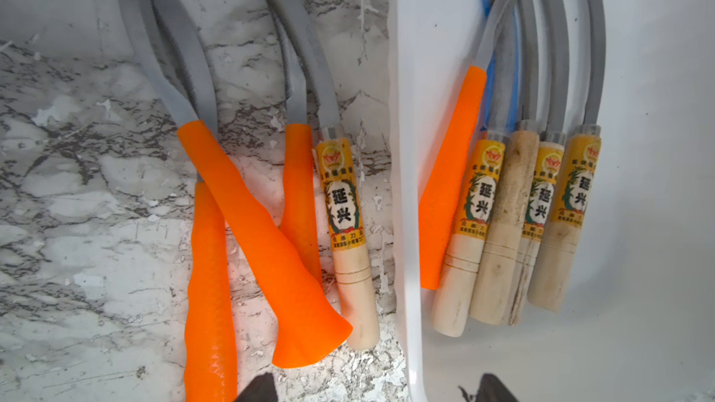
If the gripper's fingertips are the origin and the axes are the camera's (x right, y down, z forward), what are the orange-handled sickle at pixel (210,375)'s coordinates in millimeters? (-96, 36, 81)
